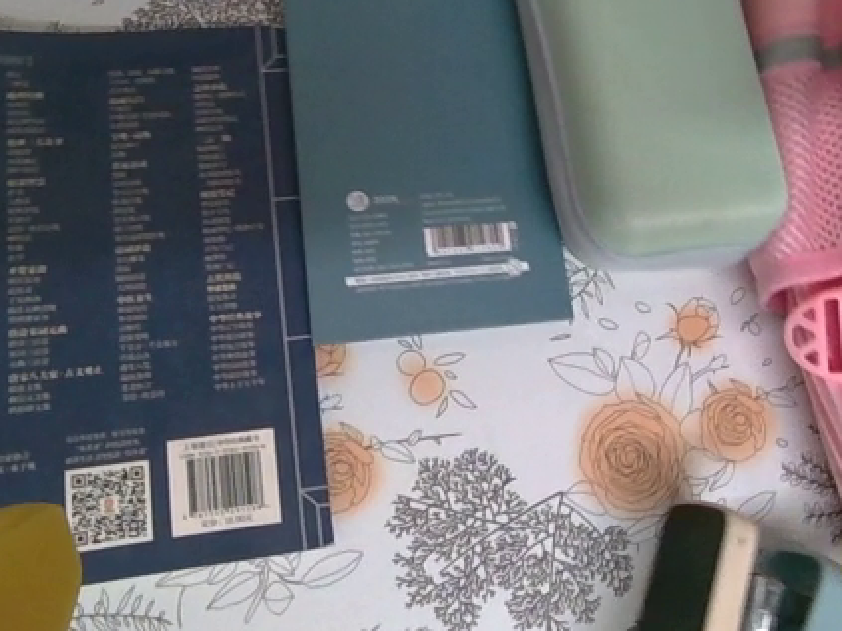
Which direction, right or left, would the dark blue booklet travel in this view if relocated farther from the gripper on the same side?
A) left
B) right
Answer:
A)
Turned upside down, would this picture show the dark blue booklet on the gripper's right?
A) no
B) yes
Answer:
B)
Because of the green case at column 647, row 32, which side of the frame is the risky lane, left or right?
A) right
B) left
Answer:
A)
